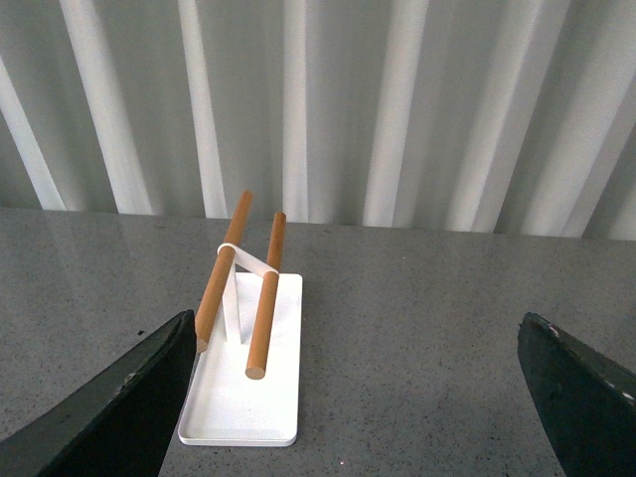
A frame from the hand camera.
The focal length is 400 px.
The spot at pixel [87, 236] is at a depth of 64cm.
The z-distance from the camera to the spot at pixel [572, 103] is 60cm.
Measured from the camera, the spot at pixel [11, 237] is 63cm away.
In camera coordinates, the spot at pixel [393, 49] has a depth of 55cm.
